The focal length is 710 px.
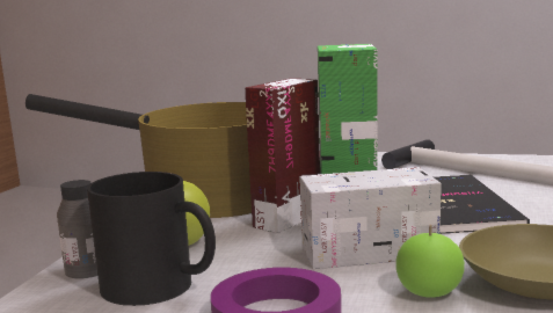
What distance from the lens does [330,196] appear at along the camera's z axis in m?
0.701

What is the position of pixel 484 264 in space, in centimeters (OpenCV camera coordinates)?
(20.0, 10.5, 68.2)

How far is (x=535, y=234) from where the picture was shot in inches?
28.27

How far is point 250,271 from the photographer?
65.5 cm

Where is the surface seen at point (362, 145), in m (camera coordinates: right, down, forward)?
(0.102, -0.013, 0.848)

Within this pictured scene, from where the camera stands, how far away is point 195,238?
776mm

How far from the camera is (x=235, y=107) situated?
1.054m

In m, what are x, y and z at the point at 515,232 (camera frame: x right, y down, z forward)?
(0.243, 0.077, 0.721)

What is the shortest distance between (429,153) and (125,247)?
0.589 meters

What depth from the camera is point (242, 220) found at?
878 millimetres

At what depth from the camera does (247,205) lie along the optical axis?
90.0 centimetres

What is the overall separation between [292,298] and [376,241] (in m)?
0.120

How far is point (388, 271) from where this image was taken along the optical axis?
702 mm

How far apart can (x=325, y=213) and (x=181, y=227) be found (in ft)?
0.470

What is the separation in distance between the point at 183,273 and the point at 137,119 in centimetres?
35.9

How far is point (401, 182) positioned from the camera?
72.0 centimetres
